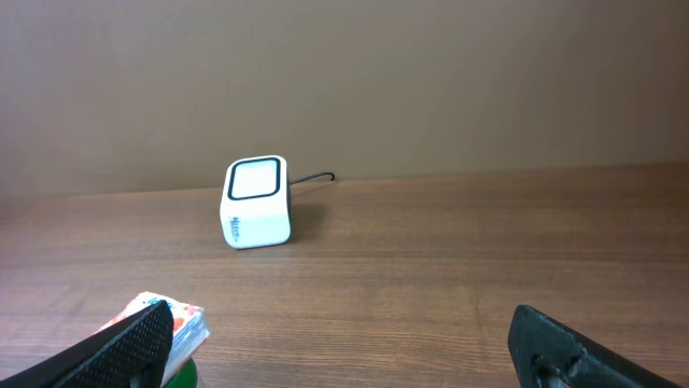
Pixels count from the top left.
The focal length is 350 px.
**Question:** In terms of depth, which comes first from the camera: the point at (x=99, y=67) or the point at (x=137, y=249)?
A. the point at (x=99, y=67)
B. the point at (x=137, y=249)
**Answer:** B

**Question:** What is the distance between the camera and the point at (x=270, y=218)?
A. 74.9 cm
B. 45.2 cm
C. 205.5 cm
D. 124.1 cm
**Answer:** B

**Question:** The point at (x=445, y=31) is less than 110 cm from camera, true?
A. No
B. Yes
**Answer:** B

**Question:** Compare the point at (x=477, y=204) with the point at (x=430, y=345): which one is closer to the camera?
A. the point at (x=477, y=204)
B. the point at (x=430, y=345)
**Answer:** B

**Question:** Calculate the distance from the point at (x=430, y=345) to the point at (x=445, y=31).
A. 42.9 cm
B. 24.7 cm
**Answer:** A

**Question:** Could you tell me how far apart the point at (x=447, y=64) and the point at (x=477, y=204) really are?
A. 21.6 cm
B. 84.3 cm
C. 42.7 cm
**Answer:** A

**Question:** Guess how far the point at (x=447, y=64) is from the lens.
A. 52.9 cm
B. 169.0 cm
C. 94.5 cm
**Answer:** A

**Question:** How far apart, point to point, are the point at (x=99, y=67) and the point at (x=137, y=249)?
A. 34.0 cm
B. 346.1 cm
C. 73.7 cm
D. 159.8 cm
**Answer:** A

